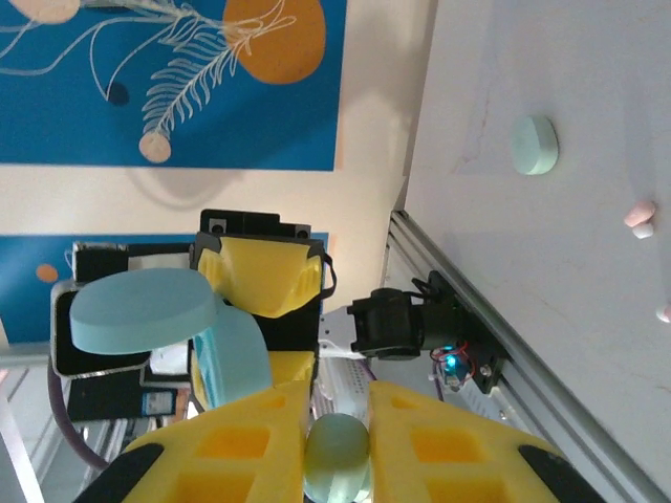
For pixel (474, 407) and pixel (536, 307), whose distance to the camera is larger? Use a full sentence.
Between pixel (474, 407) and pixel (536, 307), the greater distance from the camera belongs to pixel (474, 407).

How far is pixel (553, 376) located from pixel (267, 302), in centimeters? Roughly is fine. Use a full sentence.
As the crow flies, pixel (553, 376) to pixel (267, 302) is 33 cm.

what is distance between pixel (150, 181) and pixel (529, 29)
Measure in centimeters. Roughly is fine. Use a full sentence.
distance from pixel (150, 181) to pixel (529, 29) is roughly 60 cm

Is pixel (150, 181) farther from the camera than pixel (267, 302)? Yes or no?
yes

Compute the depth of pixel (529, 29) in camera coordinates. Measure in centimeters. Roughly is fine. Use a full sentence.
Along the camera's viewing axis, pixel (529, 29) is 42 cm out.

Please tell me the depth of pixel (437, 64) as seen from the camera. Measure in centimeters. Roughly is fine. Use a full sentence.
Pixel (437, 64) sits 62 cm from the camera.

